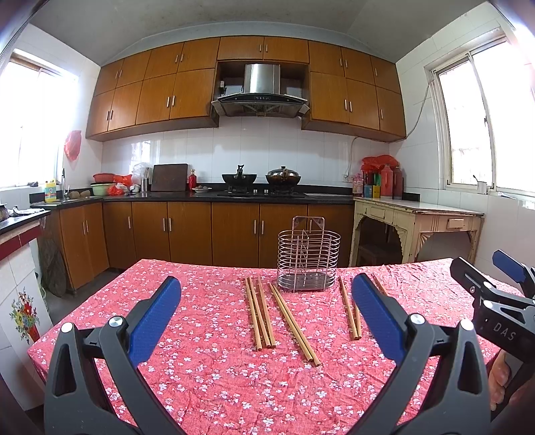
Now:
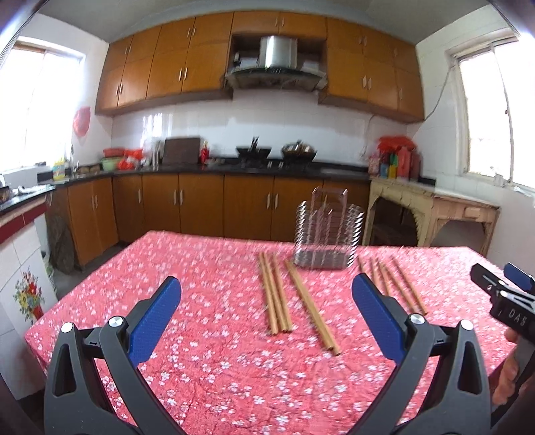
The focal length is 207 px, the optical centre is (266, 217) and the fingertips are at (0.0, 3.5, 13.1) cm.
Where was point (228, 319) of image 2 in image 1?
[217, 338]
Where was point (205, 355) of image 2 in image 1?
[198, 369]
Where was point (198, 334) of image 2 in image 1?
[191, 351]
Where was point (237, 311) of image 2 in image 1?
[226, 330]
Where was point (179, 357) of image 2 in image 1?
[174, 371]
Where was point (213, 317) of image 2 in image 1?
[204, 336]
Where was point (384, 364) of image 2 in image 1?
[362, 372]
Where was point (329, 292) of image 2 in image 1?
[310, 311]
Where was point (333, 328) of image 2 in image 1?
[313, 343]
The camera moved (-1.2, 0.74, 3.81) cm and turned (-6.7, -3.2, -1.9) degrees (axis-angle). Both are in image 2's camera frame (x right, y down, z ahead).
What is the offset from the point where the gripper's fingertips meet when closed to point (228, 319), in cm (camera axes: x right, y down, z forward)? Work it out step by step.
Match in image 1: (217, 338)
Lens distortion: too large to triangulate
Estimated depth ≈ 27.1 cm
Right of the camera ≈ -5.6 cm
Down from the camera ≈ 14.9 cm
Offset = (right, down, depth) − fingertips = (-5.6, 14.9, 27.1) − (0.0, 3.5, 13.1) = (-5.6, 11.4, 14.0) cm
Between the fingers? no
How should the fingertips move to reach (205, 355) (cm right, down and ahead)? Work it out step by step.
Match in image 1: (198, 369)
Lens distortion: too large to triangulate
Estimated depth ≈ 20.1 cm
Right of the camera ≈ -7.4 cm
Down from the camera ≈ 16.7 cm
Offset = (right, down, depth) − fingertips = (-7.4, 16.7, 20.1) − (0.0, 3.5, 13.1) = (-7.4, 13.2, 7.0) cm
Between the fingers? no
